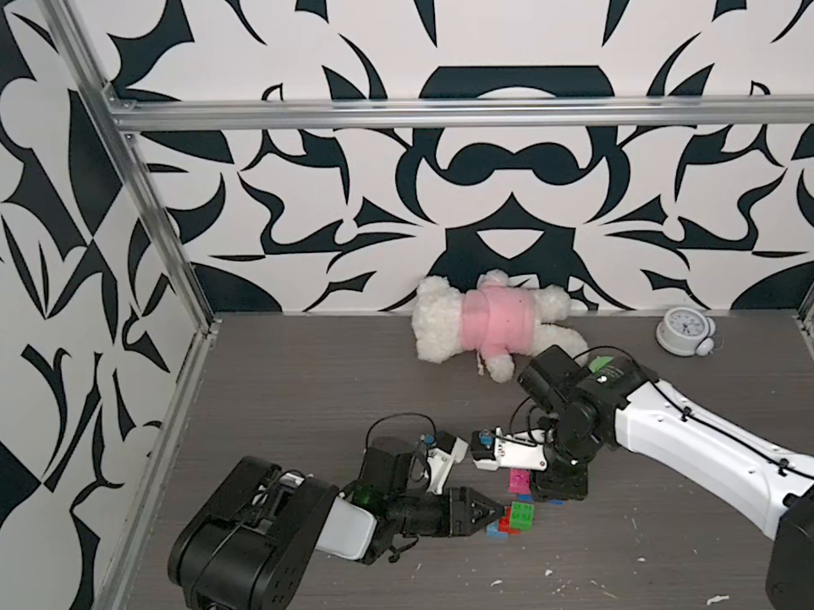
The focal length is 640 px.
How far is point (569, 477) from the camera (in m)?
0.776
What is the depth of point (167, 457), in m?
1.079
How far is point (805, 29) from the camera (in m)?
0.873
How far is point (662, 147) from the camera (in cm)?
101.7
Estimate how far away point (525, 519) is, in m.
0.910
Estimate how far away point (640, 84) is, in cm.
93.8
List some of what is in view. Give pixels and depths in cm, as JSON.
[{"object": "white small alarm clock", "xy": [687, 332], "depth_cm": 116.0}]
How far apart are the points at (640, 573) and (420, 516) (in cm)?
32.9
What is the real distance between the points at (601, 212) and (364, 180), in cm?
40.7
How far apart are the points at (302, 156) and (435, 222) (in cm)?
24.3
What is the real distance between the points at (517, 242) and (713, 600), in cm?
66.3
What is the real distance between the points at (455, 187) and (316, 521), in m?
0.687
